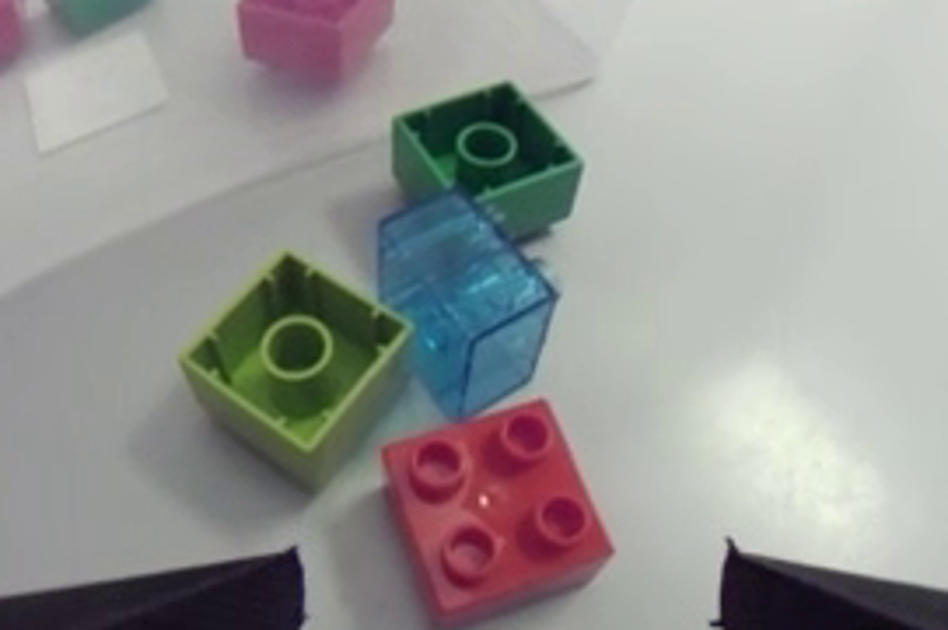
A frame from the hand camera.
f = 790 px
Prompt: i need the depth for the red duplo brick at <498, 523>
A rough figure will do.
Response: 131 millimeters

Prompt: Does the red duplo brick at <498, 523> fit in 20 millimeters of space side to side? Yes or no?
Response: no

Prompt: What's the depth of the green brick at <477, 145> in this frame? A rough figure will do.
Response: 177 millimeters

